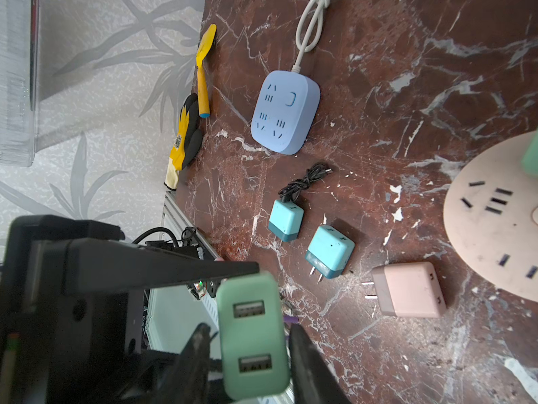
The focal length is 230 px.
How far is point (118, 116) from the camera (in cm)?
64.3
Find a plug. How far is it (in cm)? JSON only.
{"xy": [253, 335], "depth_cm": 8.7}
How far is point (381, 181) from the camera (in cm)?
24.1
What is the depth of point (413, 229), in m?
0.218
